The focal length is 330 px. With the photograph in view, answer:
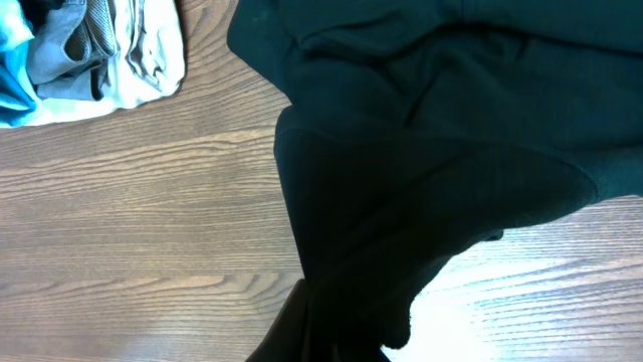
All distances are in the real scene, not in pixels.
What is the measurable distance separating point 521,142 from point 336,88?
0.511ft

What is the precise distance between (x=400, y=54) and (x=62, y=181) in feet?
1.417

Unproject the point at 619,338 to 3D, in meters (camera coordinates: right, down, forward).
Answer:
(0.270, 0.143, 0.295)

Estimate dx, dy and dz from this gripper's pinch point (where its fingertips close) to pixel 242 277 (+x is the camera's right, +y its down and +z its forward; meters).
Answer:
(-0.092, 0.077, 0.283)

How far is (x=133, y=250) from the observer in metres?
0.408

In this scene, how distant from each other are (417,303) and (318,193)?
16.1cm

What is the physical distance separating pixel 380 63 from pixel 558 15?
0.132 meters

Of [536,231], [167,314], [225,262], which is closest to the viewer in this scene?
[536,231]

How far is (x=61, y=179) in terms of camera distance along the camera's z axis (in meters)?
0.410

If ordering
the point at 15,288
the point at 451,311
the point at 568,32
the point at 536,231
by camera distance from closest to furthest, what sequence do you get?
the point at 568,32, the point at 536,231, the point at 451,311, the point at 15,288

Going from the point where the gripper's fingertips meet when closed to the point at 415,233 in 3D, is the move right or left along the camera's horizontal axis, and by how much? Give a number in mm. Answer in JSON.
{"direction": "right", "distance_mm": 76}

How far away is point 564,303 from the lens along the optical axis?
11.81 inches

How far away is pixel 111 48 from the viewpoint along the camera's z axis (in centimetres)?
28.7

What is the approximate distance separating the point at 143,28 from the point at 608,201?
17.39 inches

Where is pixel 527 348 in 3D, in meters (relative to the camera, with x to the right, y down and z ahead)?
(0.202, 0.164, 0.318)

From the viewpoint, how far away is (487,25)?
0.251 metres

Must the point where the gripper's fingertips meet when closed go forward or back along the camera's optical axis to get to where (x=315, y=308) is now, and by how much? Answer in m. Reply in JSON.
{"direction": "back", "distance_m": 0.020}

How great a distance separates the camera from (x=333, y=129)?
0.280m

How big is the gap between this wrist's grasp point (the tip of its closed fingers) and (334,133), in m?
0.200

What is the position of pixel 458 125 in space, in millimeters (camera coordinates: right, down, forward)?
(111, -46, 265)

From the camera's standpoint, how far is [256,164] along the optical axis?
34.2 cm

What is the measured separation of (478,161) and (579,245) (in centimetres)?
12.8

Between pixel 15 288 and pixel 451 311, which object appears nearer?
pixel 451 311

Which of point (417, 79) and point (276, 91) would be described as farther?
point (276, 91)

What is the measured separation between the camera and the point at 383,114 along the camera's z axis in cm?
27.6

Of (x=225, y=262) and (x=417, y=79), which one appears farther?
(x=225, y=262)

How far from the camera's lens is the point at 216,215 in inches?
14.46
